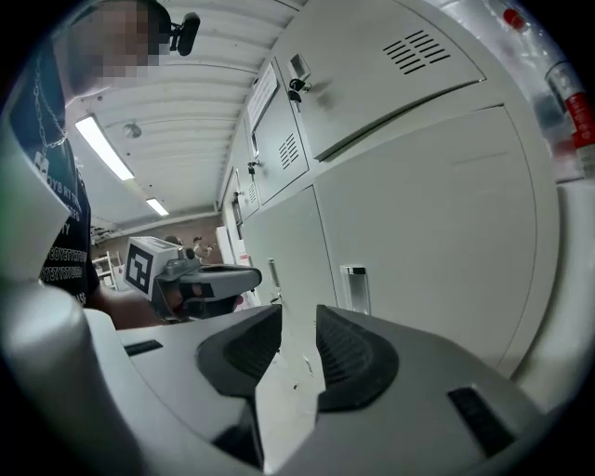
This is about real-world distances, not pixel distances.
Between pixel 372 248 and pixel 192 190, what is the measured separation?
4.160 meters

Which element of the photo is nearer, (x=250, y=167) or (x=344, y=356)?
(x=344, y=356)

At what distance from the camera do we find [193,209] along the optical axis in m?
3.999

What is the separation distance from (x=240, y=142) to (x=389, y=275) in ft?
2.438

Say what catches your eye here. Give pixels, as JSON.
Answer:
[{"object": "door", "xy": [437, 233]}]

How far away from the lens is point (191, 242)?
3.923 metres

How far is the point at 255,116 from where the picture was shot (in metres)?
0.387

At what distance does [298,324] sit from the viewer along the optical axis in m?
0.415

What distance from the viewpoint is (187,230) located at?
388.9 centimetres

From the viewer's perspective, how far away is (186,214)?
385.4cm

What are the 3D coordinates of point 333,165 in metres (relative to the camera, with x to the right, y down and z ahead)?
(0.055, -0.116, 0.207)

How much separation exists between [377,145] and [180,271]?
30.5cm

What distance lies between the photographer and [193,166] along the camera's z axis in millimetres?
2156

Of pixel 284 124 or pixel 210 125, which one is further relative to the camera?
pixel 210 125

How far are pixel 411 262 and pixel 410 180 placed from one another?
95 millimetres

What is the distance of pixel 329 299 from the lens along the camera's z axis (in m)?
0.280

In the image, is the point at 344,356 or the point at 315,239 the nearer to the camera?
the point at 344,356

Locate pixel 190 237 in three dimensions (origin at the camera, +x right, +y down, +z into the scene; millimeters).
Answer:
(-3547, 11, 3915)
